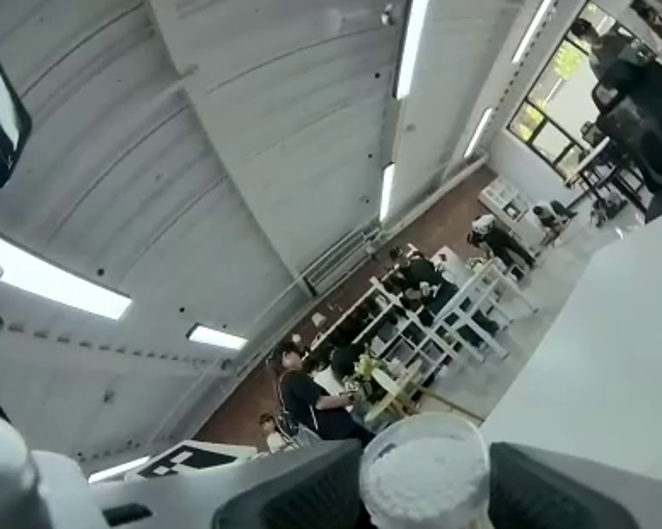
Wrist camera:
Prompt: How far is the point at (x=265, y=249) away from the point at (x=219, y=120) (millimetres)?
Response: I get 1782 millimetres.

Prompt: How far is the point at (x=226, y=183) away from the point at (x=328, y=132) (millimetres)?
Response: I get 1146 millimetres.

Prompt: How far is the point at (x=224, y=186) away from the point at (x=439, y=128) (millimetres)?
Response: I get 3315 millimetres.

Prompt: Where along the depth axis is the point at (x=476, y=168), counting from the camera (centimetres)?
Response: Looks like 445.7 centimetres.

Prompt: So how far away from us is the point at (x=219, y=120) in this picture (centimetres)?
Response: About 194.8 centimetres.

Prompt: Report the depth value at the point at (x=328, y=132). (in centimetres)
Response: Depth: 276.7 centimetres.

